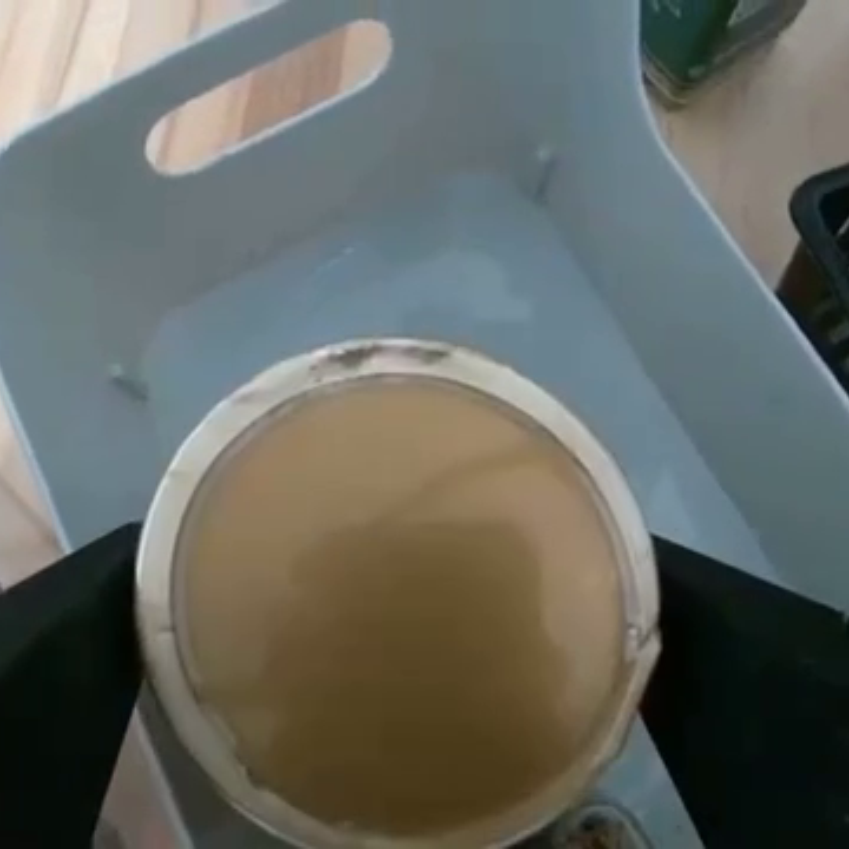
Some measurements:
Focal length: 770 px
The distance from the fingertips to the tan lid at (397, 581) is 0.024 metres.
